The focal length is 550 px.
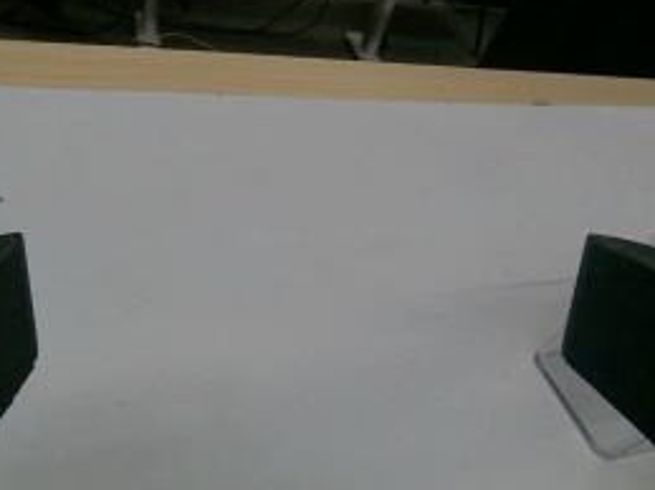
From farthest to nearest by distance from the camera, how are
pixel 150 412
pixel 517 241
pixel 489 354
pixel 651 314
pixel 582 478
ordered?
pixel 517 241
pixel 489 354
pixel 582 478
pixel 150 412
pixel 651 314

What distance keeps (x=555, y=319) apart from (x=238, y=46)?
4.972 ft

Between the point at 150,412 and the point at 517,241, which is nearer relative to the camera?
the point at 150,412

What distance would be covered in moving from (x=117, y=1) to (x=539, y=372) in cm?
175.8

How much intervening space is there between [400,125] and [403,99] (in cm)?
7.3

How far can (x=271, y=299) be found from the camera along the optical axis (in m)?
0.280

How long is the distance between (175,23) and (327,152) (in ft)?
4.829

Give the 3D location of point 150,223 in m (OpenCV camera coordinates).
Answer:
(-0.096, -0.012, 0.289)

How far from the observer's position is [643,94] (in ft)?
2.141

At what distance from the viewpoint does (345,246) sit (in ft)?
1.057

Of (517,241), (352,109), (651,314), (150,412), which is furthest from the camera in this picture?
(352,109)

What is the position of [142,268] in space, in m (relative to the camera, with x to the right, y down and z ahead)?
(-0.093, 0.012, 0.268)

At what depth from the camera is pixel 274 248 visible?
0.304 m

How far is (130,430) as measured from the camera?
212 millimetres

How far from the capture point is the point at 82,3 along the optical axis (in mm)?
1580

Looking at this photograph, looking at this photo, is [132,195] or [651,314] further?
[132,195]

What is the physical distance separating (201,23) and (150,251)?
1591 mm

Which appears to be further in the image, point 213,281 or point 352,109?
point 352,109

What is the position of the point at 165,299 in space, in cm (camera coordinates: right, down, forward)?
(-7.9, 2.6, 26.0)

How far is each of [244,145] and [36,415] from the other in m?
0.213

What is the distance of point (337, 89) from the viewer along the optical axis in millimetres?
476

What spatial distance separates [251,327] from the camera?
0.265 m

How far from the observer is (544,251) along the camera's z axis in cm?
37.3
